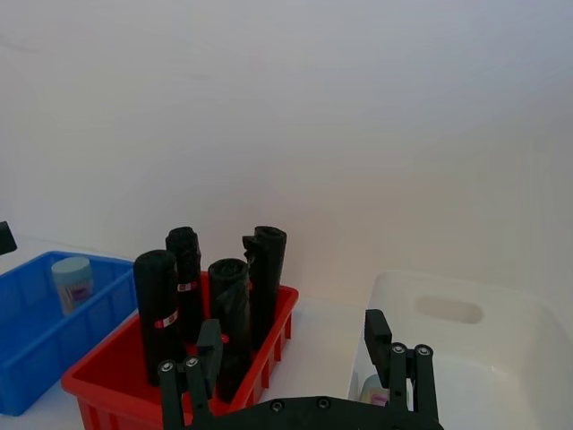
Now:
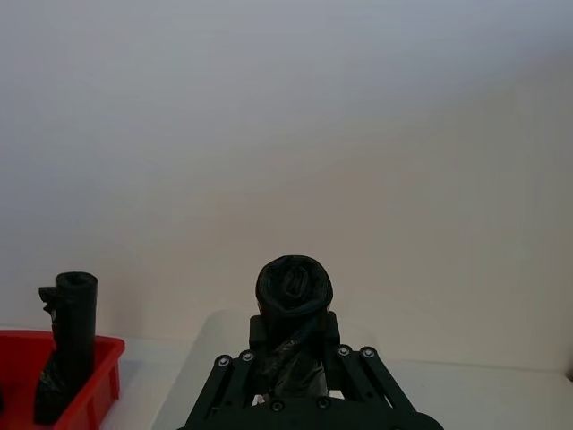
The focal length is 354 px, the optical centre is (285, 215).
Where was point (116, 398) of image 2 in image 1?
[288, 338]
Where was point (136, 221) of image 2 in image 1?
[304, 189]
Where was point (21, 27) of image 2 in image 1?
[226, 22]
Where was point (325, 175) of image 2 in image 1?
[499, 146]
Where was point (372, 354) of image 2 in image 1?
on the gripper
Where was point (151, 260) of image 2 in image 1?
[314, 224]
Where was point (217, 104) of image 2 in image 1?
[392, 79]
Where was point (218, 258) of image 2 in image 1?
[377, 226]
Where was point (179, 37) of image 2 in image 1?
[361, 17]
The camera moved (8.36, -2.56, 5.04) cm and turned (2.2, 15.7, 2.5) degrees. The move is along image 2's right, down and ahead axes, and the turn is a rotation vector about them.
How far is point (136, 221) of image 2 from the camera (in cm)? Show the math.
Same point in image 1: (304, 189)
Lens distortion: small
With the camera's turn undone = (304, 189) rotated by (-2.2, -15.7, -2.5) degrees = (205, 204)
Parallax in x = 205 − 136 = 69 px
Pixels from centre = 205 − 285 = -80 px
Depth = (focal length × move right − pixels from centre × move ahead) ÷ parallax = (354 × 8.36 − (-80) × 5.04) ÷ 69 = (2959.44 − (-403.2)) ÷ 69 = 3362.64 ÷ 69 = 48.7 cm
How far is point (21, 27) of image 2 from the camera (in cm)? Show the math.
Same point in image 1: (226, 22)
Lens distortion: small
With the camera's turn undone = (226, 22) rotated by (-2.2, -15.7, -2.5) degrees = (112, 28)
Parallax in x = 112 − 21 = 91 px
Pixels from centre = 112 − 285 = -173 px
Depth = (focal length × move right − pixels from centre × move ahead) ÷ parallax = (354 × 8.36 − (-173) × 5.04) ÷ 91 = (2959.44 − (-871.92)) ÷ 91 = 3831.36 ÷ 91 = 42.1 cm
